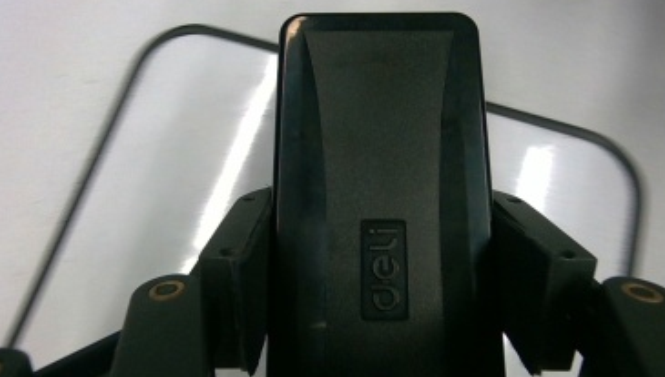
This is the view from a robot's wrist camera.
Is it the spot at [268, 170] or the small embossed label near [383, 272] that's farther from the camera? Farther: the spot at [268, 170]
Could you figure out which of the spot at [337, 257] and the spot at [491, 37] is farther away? I'd go with the spot at [491, 37].
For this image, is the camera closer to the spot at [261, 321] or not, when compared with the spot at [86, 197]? yep
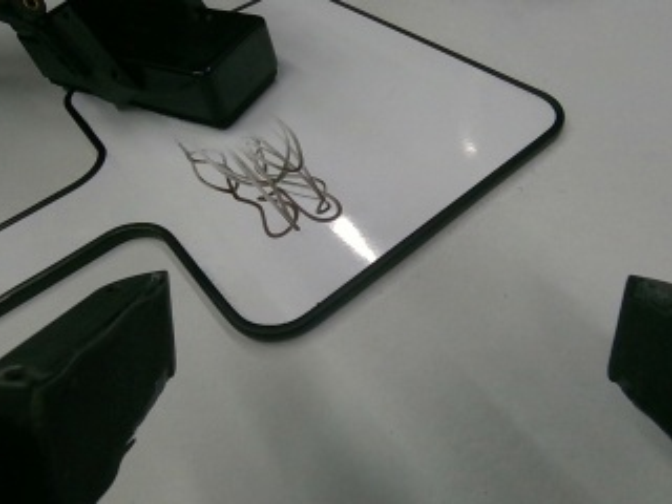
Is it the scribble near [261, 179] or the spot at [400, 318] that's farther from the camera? Farther: the scribble near [261, 179]
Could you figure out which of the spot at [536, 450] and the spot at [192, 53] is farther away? I'd go with the spot at [192, 53].
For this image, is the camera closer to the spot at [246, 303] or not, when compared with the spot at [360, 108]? yep
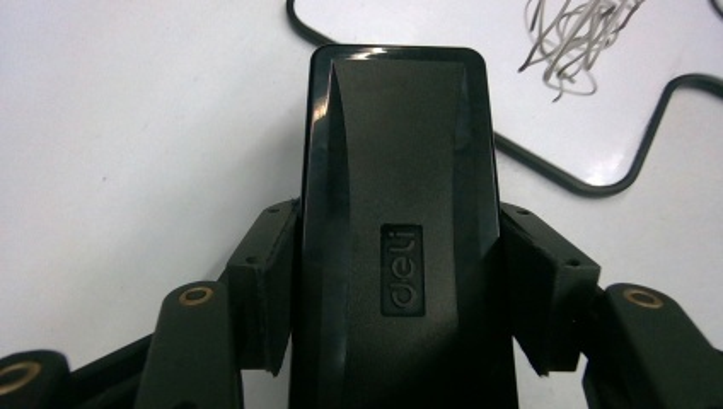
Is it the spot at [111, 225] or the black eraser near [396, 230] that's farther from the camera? Farther: the spot at [111, 225]
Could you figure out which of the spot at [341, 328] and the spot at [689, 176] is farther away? I'd go with the spot at [689, 176].
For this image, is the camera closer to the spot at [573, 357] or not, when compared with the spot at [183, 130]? yep
